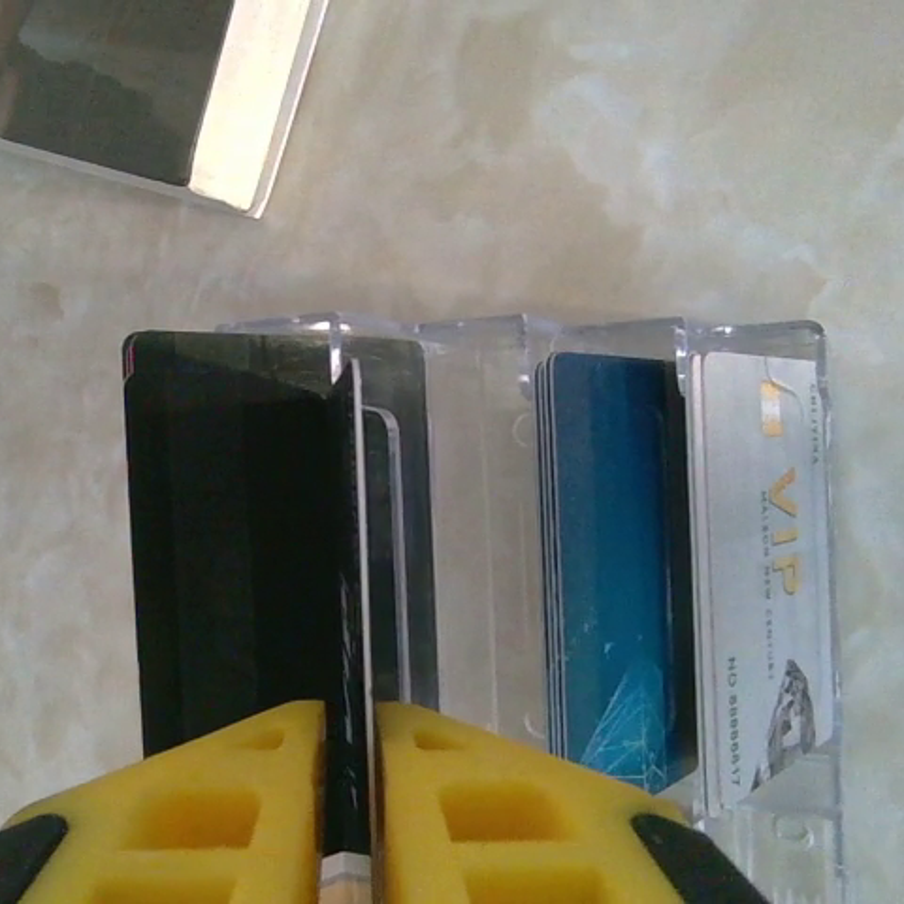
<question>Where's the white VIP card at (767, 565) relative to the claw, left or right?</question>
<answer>right</answer>
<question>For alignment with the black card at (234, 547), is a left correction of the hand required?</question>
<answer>yes</answer>
